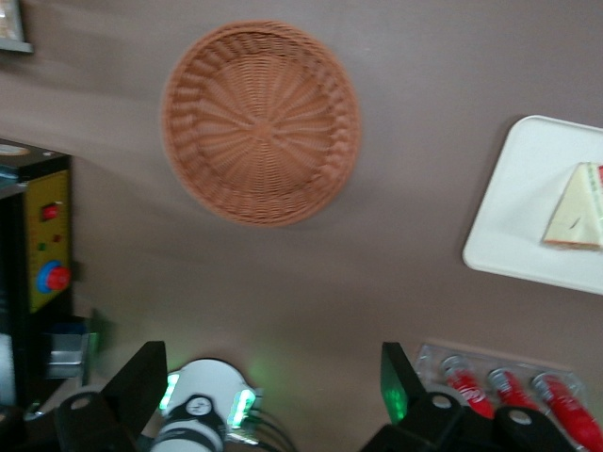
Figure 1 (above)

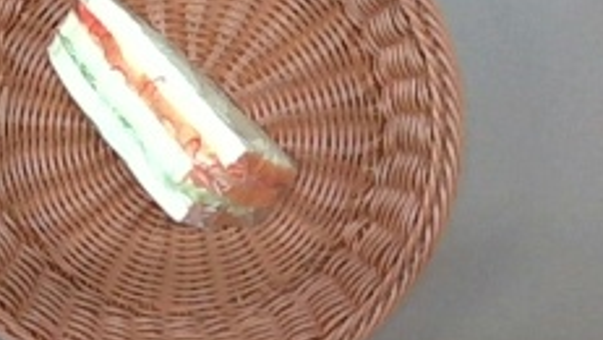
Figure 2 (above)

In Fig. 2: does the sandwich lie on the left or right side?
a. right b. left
b. left
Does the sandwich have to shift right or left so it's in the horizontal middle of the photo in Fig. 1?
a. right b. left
b. left
